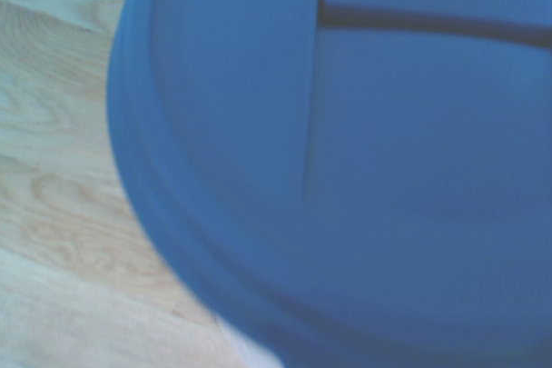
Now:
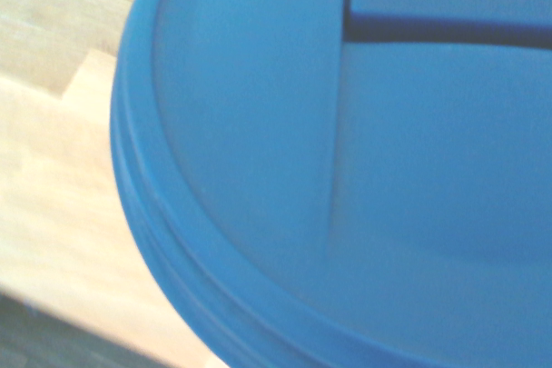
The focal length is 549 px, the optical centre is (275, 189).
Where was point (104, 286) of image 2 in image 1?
out of view
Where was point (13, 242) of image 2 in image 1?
out of view
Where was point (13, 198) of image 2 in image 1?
out of view
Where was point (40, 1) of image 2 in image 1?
[42, 335]
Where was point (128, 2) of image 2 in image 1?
[182, 328]
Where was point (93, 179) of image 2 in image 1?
out of view
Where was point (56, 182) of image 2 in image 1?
out of view
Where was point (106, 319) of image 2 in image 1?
out of view
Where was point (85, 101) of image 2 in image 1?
out of view
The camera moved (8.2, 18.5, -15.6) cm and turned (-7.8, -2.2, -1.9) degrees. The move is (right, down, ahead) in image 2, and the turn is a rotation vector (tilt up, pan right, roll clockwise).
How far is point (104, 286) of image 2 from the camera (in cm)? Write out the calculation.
Match in image 1: out of view, so can't triangulate
Depth by eye ≈ 39.6 cm
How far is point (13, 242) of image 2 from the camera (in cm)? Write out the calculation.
Match in image 1: out of view, so can't triangulate
Depth by eye ≈ 40.1 cm
